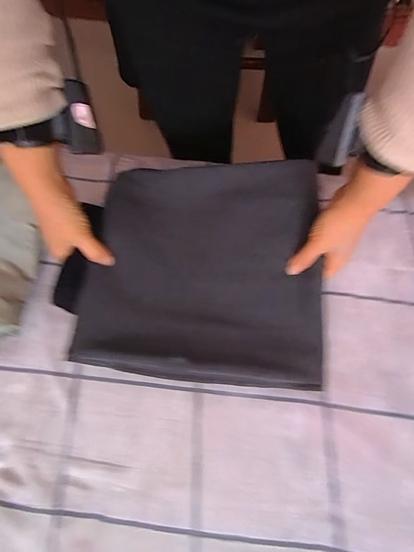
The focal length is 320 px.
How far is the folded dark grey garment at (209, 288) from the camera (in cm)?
40.9
